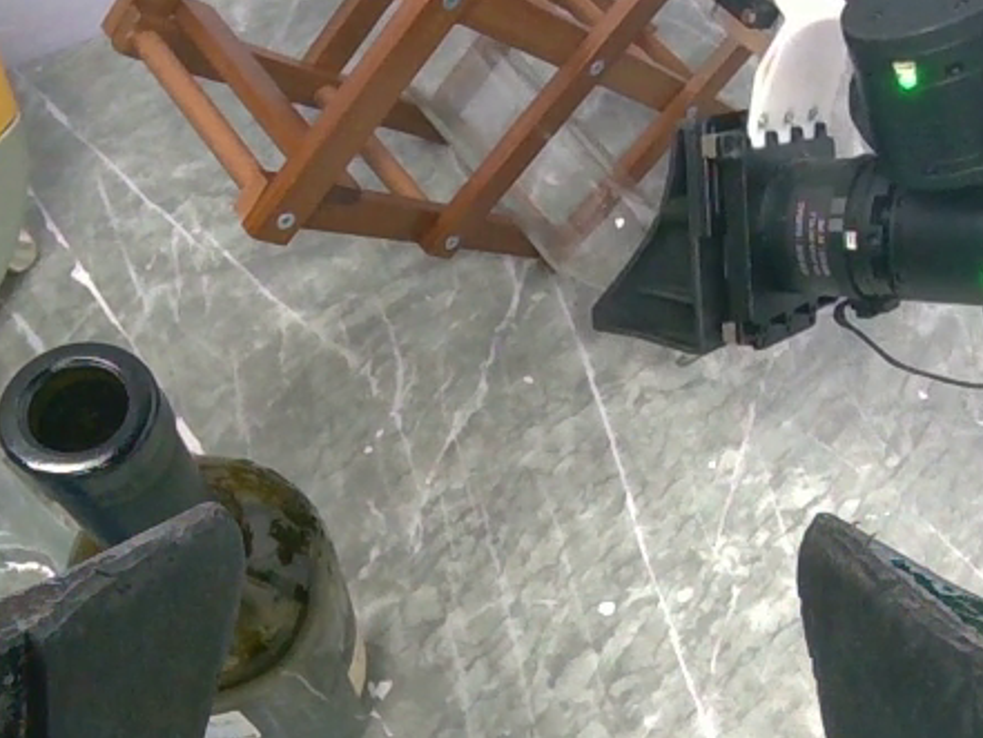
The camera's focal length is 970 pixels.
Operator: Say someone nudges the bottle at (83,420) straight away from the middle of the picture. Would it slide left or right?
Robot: left
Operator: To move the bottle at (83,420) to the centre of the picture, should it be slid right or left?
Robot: right
